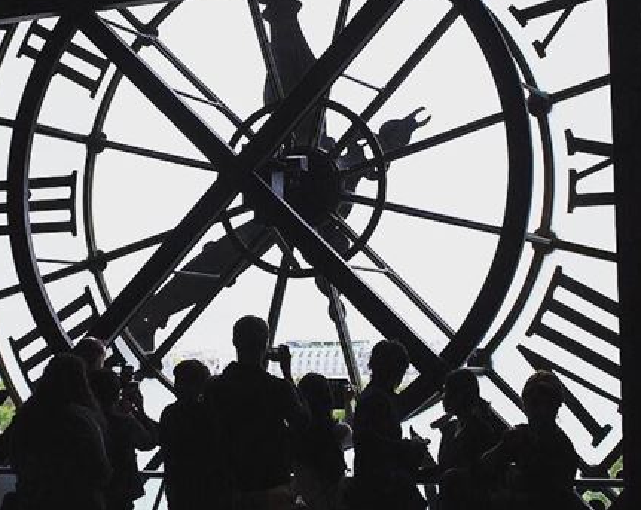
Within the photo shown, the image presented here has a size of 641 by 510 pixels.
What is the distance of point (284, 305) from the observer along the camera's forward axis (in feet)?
19.1

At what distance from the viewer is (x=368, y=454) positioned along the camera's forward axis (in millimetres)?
4513

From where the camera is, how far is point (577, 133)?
5.35 m

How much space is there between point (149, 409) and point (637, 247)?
261cm

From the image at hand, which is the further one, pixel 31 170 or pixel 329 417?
pixel 31 170

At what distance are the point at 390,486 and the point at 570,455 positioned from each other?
0.72 m

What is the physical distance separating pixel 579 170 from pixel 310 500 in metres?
1.68

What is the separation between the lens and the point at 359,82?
563 centimetres

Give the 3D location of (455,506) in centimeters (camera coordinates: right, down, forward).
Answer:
(43, 79, 450)

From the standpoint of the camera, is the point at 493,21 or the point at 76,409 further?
the point at 493,21

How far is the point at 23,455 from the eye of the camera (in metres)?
4.39

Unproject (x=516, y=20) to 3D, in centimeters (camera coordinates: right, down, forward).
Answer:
(74, -88, 536)

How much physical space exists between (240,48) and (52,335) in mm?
1453

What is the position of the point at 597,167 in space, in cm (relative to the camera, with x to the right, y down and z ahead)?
(102, -32, 528)

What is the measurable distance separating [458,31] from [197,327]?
1.65 m

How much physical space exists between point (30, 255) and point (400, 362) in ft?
7.28

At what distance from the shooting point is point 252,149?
5.46 m

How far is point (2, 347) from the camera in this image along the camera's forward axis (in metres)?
6.30

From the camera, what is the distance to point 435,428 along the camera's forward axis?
5.42m

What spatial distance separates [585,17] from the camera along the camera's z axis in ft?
17.3

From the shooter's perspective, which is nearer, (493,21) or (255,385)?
(255,385)
